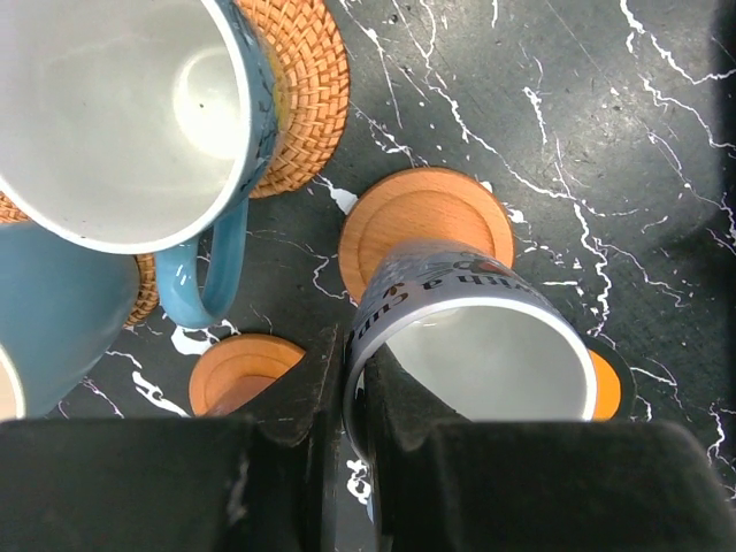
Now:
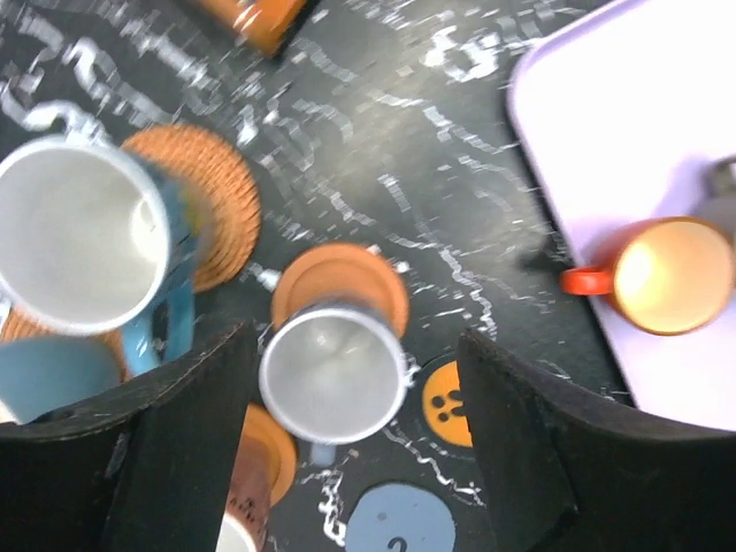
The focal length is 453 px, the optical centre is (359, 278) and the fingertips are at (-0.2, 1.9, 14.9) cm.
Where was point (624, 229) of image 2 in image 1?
out of view
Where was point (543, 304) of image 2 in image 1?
[678, 295]
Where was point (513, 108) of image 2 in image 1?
out of view
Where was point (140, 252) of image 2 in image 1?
[187, 136]
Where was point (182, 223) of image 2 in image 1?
[270, 111]
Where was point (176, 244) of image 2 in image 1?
[258, 143]
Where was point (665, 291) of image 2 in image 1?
out of view
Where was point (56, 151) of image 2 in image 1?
out of view
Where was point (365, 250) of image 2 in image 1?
[477, 185]
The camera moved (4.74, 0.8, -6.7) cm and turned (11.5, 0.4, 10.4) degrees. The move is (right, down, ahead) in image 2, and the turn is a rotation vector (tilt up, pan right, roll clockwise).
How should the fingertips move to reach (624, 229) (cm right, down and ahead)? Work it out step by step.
In image 1: out of view, so can't triangulate
Estimated depth ≈ 25.4 cm
Right of the camera ≈ 15.0 cm
Down from the camera ≈ -2.8 cm
From the fingertips = (right, down, depth) − fingertips = (15.0, -2.8, 25.4) − (-0.2, 1.9, 14.9) = (15.2, -4.7, 10.5) cm
Between the fingers? no
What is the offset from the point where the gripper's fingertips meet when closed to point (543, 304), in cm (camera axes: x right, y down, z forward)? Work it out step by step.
In image 1: (678, 295)
Lens distortion: small
Without the rotation = (678, 295) rotated by (-11.5, -0.4, -10.4) degrees = (684, 328)
Disparity in x = 684 − 543 = 141 px
Pixels from centre = 684 − 359 = 325 px
Depth = (focal length × move right − pixels from centre × move ahead) / disparity = (453 × 4.74 − 325 × (-6.7)) / 141 = (2147.22 − (-2177.5)) / 141 = 4324.72 / 141 = 30.7 cm
Right of the camera = (x − centre x) × depth / focal length = (543 − 359) × 30.7 / 453 = 12.5 cm
Down from the camera = (y − centre y) × depth / focal length = (304 − 278) × 30.7 / 453 = 1.8 cm
From the fingertips = (right, down, depth) − fingertips = (12.5, 1.8, 30.7) − (-0.2, 1.9, 14.9) = (12.7, -0.1, 15.8) cm
Between the fingers? no
